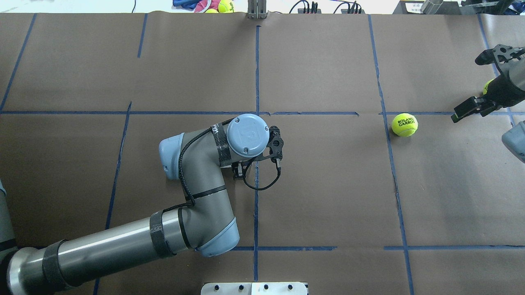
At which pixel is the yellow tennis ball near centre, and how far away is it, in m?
(403, 124), 0.823 m
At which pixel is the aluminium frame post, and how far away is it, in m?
(257, 9), 0.992 m
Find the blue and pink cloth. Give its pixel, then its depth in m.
(199, 5), 1.166 m
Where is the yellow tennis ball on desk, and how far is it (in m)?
(224, 6), 1.116 m
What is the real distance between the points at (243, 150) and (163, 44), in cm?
67.9
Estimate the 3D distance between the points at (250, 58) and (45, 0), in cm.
94.3
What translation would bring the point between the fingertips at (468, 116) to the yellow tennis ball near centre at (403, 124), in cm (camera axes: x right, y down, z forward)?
-15.4, 2.0, 4.5
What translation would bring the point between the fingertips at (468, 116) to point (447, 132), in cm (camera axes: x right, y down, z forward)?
0.9, 4.1, 10.1
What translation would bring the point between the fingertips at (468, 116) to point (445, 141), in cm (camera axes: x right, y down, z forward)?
-0.7, 6.9, 8.5
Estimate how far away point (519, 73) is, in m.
0.595
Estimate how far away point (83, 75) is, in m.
0.938
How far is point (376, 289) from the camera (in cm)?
72.4
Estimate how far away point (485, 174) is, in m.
0.830
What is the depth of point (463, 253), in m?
0.757
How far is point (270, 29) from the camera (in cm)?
101.8
